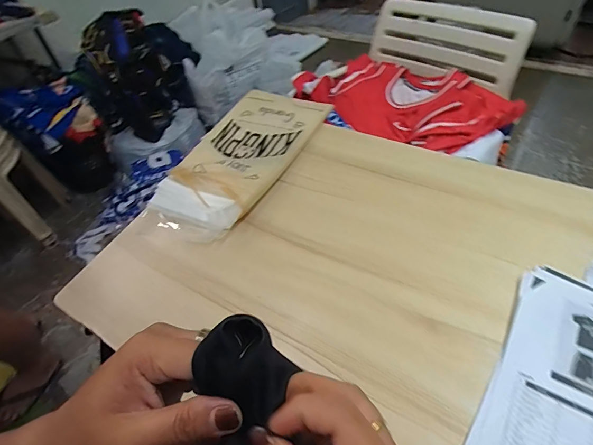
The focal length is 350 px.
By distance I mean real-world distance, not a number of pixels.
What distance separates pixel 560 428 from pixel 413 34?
1.008 meters

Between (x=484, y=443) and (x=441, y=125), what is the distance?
2.259ft

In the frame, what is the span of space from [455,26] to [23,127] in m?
1.741

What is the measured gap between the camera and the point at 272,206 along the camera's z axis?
25.75 inches

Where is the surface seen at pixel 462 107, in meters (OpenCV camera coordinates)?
(0.412, -0.286, 0.866)

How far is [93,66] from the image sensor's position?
1560 mm

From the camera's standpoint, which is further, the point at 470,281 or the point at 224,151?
the point at 224,151

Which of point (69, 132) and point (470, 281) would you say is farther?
point (69, 132)

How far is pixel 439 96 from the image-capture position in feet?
2.977

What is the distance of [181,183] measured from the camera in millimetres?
704

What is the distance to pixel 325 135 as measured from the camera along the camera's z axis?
0.746 metres

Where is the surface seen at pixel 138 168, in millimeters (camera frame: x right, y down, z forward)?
(-796, -271, 1762)

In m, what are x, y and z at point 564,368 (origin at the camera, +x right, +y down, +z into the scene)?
(0.317, 0.173, 0.413)

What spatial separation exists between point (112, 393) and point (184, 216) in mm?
512

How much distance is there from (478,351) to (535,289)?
0.119 meters

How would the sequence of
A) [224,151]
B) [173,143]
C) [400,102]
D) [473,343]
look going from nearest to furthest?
[473,343]
[224,151]
[400,102]
[173,143]

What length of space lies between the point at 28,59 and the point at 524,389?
7.779 ft

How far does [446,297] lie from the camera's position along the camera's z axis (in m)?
0.502

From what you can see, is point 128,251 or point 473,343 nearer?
point 473,343

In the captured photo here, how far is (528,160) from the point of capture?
1774 mm

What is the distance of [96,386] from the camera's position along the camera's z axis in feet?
0.605

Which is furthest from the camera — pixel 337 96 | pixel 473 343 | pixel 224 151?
pixel 337 96

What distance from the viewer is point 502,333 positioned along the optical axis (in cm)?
45.2
